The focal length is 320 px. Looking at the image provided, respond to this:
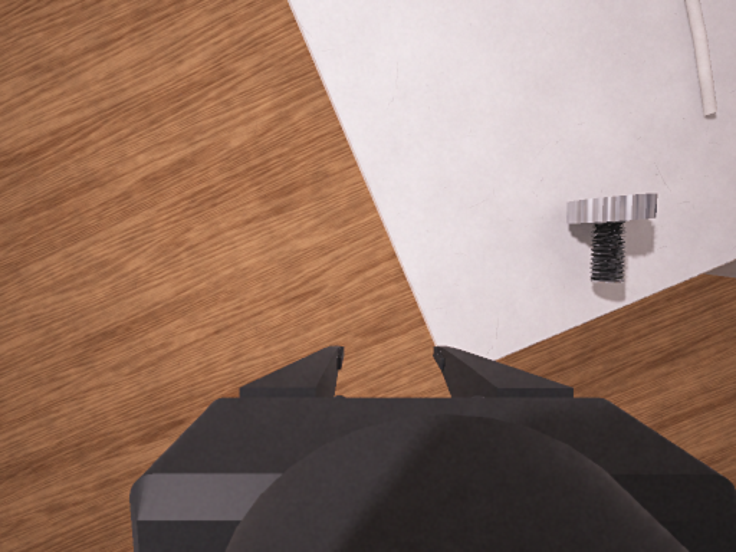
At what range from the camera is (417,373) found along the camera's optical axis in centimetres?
89.6

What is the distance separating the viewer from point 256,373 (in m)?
0.889

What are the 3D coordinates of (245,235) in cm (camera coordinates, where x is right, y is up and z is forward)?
(-32.2, 10.7, 83.6)

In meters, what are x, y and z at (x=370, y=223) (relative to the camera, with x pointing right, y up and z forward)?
(0.006, 0.138, 0.837)

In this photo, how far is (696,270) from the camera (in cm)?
24.6

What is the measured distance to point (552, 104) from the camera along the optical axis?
0.227 meters

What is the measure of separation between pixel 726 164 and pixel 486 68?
0.192m

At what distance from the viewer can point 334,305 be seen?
866 millimetres

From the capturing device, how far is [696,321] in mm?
889

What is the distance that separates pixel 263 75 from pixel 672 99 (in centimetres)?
81.6

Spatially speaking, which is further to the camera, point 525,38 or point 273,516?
point 525,38

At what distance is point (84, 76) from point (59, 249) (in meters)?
0.434

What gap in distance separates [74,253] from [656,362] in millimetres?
1617

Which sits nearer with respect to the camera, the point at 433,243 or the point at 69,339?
the point at 433,243

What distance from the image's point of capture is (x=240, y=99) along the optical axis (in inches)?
31.10

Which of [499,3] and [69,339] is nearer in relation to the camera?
[499,3]

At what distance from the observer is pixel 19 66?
77.1 centimetres

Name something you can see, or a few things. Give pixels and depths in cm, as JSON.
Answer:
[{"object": "bolt", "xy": [610, 232], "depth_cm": 21.1}]
